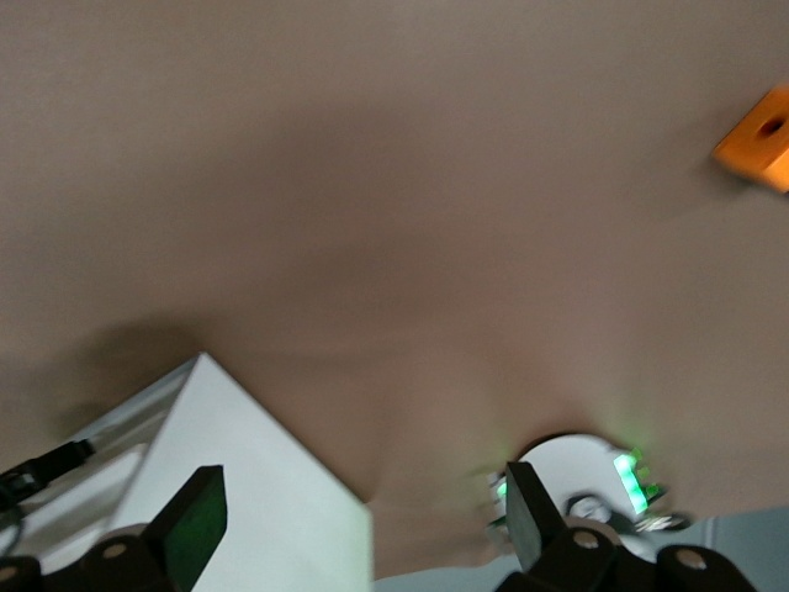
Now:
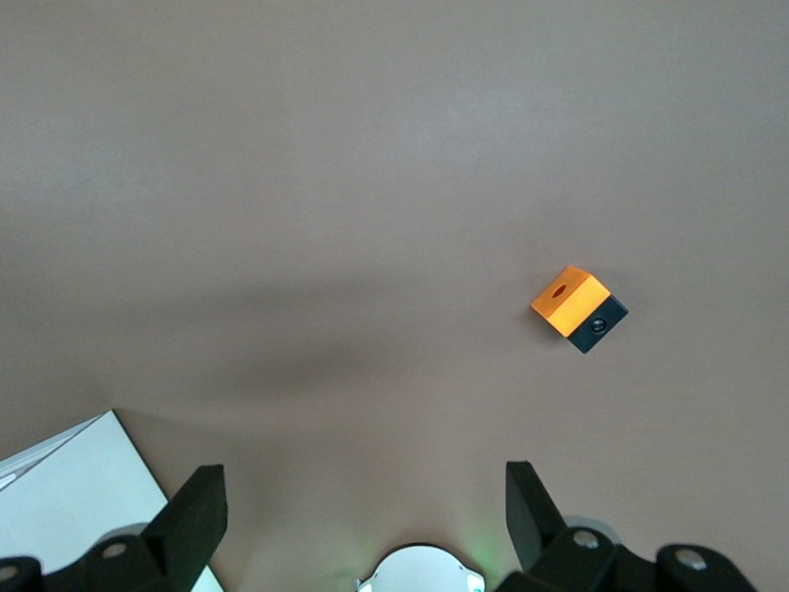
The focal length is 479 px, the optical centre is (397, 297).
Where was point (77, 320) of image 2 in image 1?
[136, 255]
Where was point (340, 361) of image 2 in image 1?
[470, 257]
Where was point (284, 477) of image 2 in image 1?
[411, 391]
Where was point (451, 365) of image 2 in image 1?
[606, 242]
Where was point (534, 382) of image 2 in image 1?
[706, 248]
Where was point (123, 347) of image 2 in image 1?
[201, 279]
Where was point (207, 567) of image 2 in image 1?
[340, 484]
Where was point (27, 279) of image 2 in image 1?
[61, 214]
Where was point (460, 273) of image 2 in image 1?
[624, 120]
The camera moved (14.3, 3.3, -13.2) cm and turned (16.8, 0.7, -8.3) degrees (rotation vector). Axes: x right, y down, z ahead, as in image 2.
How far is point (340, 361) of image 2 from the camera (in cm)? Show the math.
Match in image 1: (470, 257)
Lens distortion: small
Corrected for the turn = (470, 257) rotated by (-16.8, -0.7, 8.3) degrees = (460, 409)
Parallax in x = 460 - 340 = 120 px
Pixels from centre = 460 - 397 = 63 px
Depth = (focal length * move right - pixels from centre * move ahead) / parallax = (479 * 14.3 - 63 * (-13.2)) / 120 = (6849.7 - (-831.6)) / 120 = 7681.3 / 120 = 64.0 cm
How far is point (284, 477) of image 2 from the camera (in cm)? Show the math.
Match in image 1: (411, 391)
Lens distortion: small
Corrected for the turn = (411, 391) rotated by (-16.8, -0.7, 8.3) degrees = (380, 551)
Parallax in x = 380 - 284 = 96 px
Pixels from centre = 380 - 397 = -17 px
Depth = (focal length * move right - pixels from centre * move ahead) / parallax = (479 * 14.3 - (-17) * (-13.2)) / 96 = (6849.7 - 224.4) / 96 = 6625.3 / 96 = 69.0 cm
